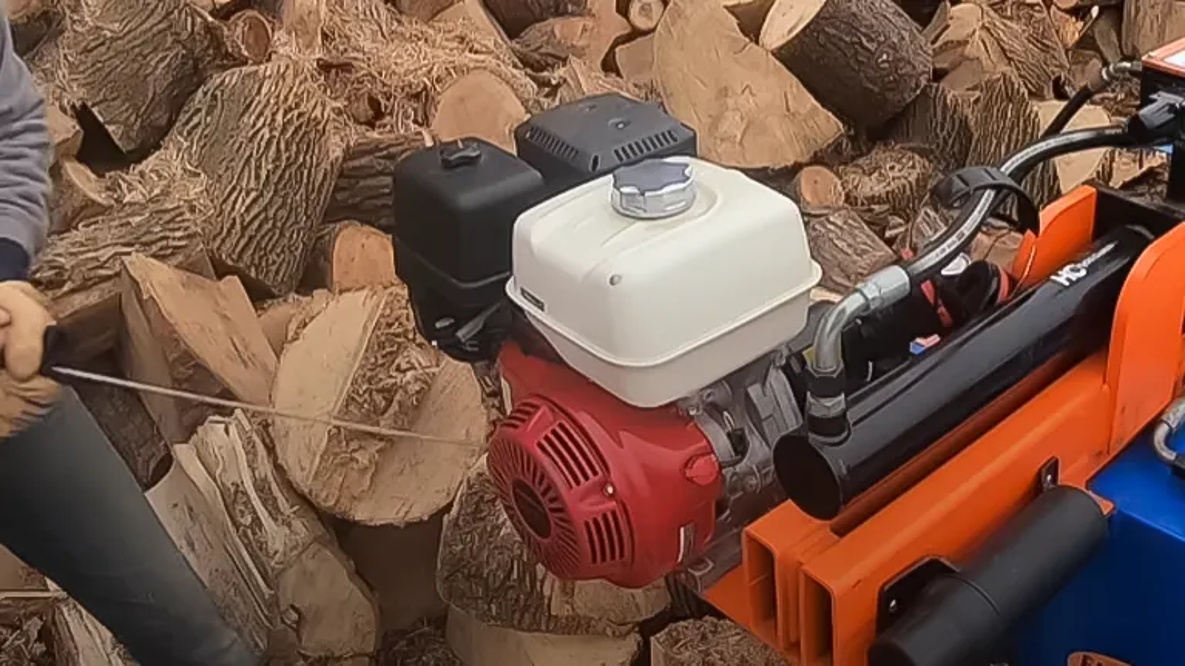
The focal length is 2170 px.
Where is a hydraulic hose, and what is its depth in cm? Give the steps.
Location: (918, 275)
Edges: (807, 392), (1125, 124)
Size in pixels = √((1125 − 807)² + (392 − 124)²) = 416 px
Real size ≈ 44.4 cm
Depth = focal length × real size / size in pixels = 2170 × 44.4 / 416 = 231.6 cm
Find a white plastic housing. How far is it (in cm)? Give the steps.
Location: (664, 284)
Edges: (509, 293), (821, 272)
Size in pixels = √((821 − 509)² + (293 − 272)²) = 313 px
Real size ≈ 34.0 cm
Depth = focal length × real size / size in pixels = 2170 × 34.0 / 313 = 235.7 cm
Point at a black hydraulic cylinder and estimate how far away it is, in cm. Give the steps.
Location: (960, 378)
Edges: (787, 495), (1148, 242)
Size in pixels = √((1148 − 787)² + (495 − 242)²) = 441 px
Real size ≈ 50.1 cm
Depth = focal length × real size / size in pixels = 2170 × 50.1 / 441 = 246.5 cm
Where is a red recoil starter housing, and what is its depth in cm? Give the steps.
Location: (599, 477)
Edges: (500, 359), (698, 551)
Size in pixels = √((698 − 500)² + (551 − 359)²) = 276 px
Real size ≈ 30.9 cm
Depth = focal length × real size / size in pixels = 2170 × 30.9 / 276 = 242.9 cm
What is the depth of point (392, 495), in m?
3.387
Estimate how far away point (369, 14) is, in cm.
419.6
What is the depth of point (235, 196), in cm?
375.2
